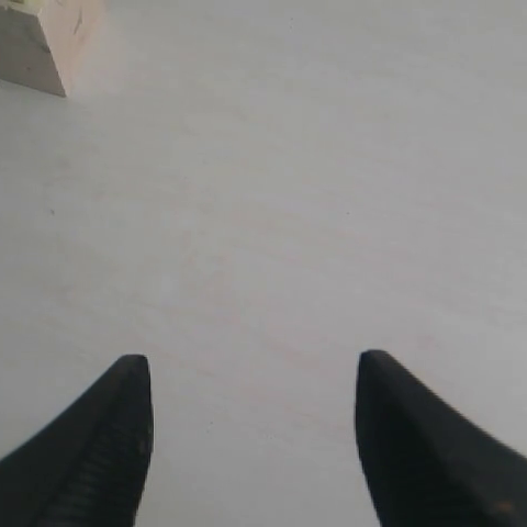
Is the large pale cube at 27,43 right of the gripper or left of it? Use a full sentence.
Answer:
To center on the large pale cube at 27,43, the arm must translate left.
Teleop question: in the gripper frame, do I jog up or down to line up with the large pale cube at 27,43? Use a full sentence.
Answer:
To aim directly at the large pale cube at 27,43, the end effector must shift, in its own frame, up.
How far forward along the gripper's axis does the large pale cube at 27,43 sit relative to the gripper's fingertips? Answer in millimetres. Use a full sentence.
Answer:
Ignoring sideways offset, the large pale cube at 27,43 is ahead of the fingertips along the gripper's pointing direction by 253 mm.
